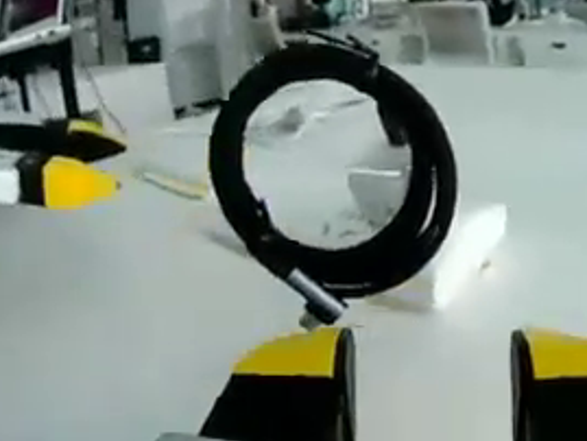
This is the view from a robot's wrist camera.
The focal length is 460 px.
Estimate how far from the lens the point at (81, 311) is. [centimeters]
27.2
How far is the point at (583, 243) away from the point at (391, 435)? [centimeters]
18.3
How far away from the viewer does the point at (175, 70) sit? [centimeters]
429.6
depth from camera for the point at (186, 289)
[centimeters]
28.8
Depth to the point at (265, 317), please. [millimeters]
250
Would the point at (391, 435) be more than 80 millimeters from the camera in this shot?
Yes
